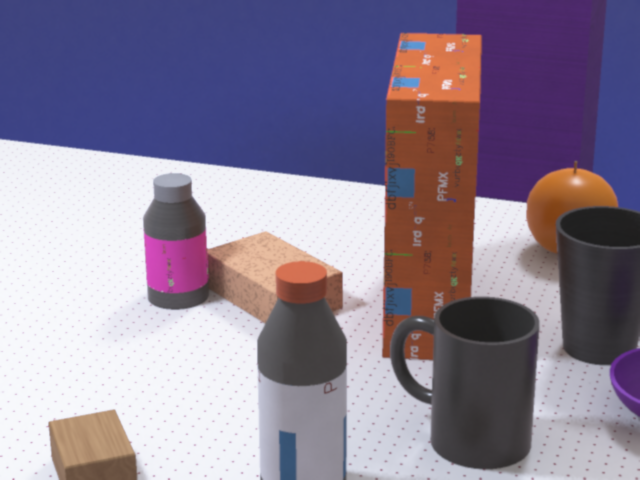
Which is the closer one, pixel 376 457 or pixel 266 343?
pixel 266 343

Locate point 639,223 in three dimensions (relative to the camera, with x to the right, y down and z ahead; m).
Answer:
(0.235, -0.012, 1.025)

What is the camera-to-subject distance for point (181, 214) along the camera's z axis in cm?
107.6

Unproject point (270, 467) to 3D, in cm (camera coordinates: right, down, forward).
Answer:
(-3.0, 13.8, 84.7)

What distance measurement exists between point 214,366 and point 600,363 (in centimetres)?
28.2

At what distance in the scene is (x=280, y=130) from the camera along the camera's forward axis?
3356 millimetres

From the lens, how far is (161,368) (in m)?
1.016

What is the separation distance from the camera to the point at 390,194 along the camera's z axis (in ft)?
3.199

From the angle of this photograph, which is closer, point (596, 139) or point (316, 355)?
point (316, 355)

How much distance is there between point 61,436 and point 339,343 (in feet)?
0.636

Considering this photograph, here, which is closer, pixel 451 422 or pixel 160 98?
pixel 451 422

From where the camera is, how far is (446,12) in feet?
14.250

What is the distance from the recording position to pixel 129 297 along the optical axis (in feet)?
3.682

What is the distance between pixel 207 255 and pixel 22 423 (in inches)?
8.99

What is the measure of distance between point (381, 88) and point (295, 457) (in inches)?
113.00

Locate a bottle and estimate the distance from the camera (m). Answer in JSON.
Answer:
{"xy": [302, 381], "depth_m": 0.813}

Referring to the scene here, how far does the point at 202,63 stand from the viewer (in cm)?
386.0

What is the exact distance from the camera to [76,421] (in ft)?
2.932
